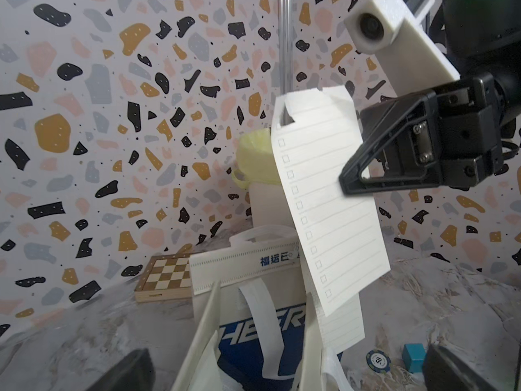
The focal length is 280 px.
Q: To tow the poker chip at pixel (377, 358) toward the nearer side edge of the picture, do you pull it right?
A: Yes.
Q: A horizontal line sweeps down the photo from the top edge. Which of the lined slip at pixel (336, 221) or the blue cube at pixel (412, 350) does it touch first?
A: The lined slip.
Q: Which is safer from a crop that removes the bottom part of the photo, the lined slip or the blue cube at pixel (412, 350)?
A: The lined slip.
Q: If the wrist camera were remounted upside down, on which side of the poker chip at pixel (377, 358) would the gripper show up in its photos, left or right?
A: Right.
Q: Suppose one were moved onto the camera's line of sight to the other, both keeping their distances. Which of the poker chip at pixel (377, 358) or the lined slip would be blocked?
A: The poker chip.
